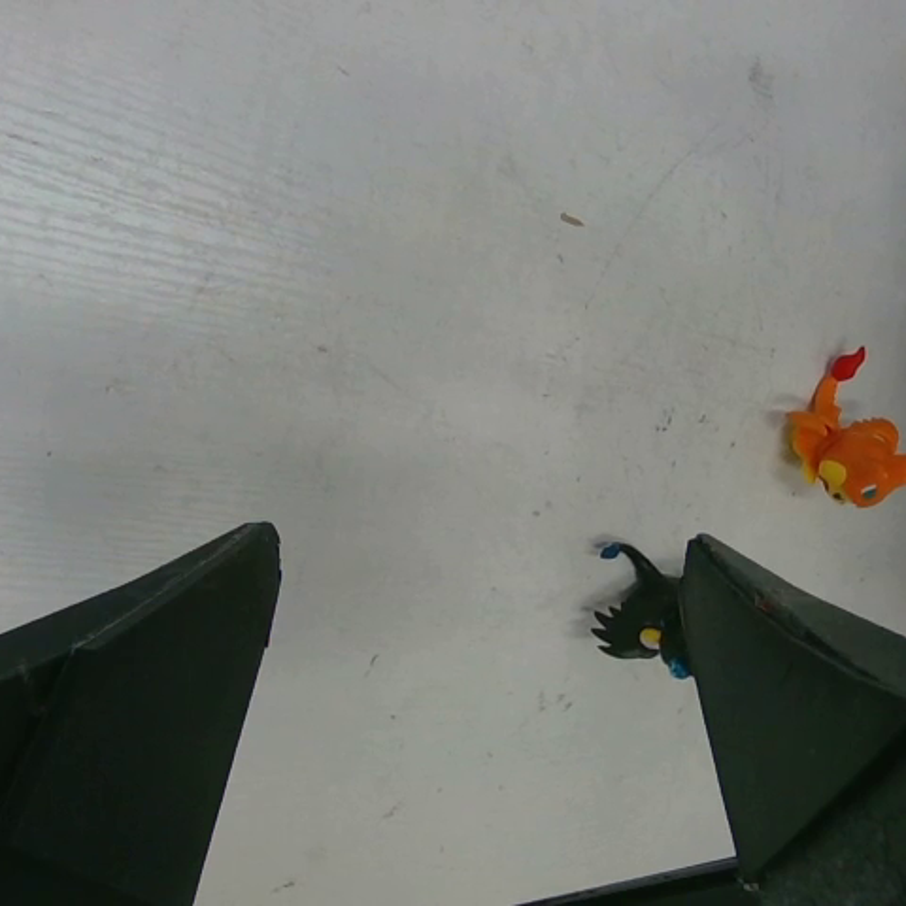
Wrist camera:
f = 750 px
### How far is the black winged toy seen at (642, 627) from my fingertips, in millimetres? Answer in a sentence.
From the fingertips, the distance to the black winged toy seen at (642, 627) comes to 228 mm.

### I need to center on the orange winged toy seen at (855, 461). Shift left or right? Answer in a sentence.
From the hand's current position, the orange winged toy seen at (855, 461) is to the right.

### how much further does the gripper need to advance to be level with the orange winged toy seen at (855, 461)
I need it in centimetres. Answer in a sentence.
Looking down the gripper's axis, the fingertips are behind the orange winged toy seen at (855, 461) by 16.2 cm.

